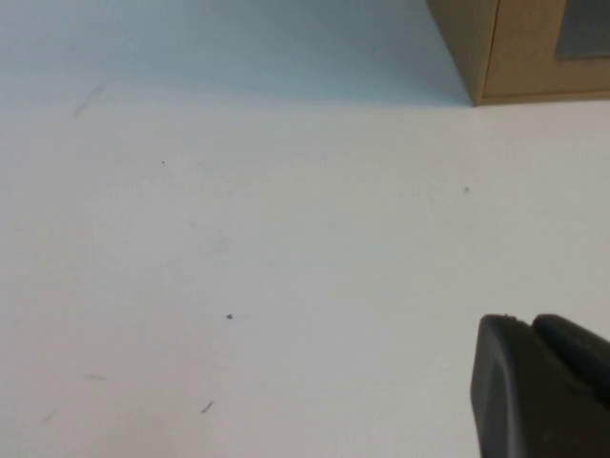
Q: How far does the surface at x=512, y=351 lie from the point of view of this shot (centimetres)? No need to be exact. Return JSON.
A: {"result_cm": 10}
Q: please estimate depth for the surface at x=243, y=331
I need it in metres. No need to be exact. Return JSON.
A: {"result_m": 0.25}
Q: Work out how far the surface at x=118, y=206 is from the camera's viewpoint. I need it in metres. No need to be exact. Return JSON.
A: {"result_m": 0.30}
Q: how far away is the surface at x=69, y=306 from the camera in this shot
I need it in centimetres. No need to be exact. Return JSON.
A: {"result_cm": 26}
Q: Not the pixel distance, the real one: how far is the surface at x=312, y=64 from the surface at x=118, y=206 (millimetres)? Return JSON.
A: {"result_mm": 178}
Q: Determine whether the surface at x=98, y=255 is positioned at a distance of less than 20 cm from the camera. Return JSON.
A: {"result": false}
